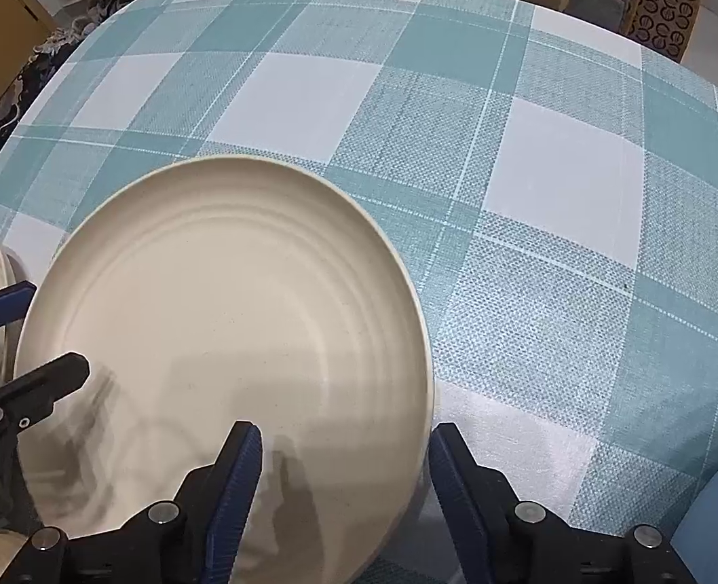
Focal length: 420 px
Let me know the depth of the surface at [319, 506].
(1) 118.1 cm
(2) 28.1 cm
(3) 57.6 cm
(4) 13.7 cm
4
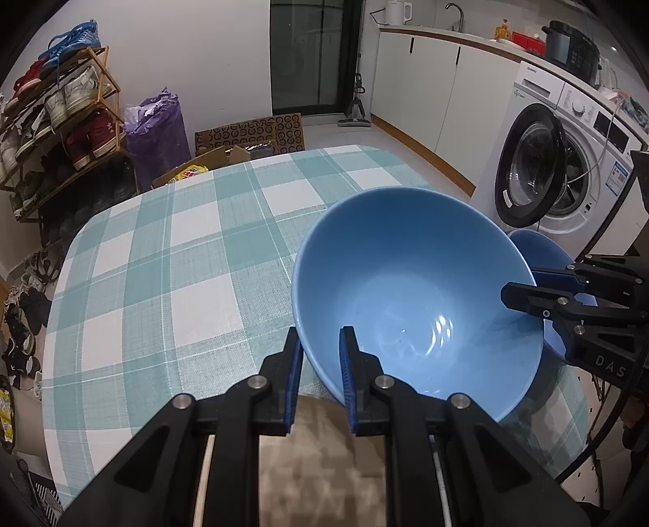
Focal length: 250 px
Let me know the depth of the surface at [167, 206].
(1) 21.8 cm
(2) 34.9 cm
2
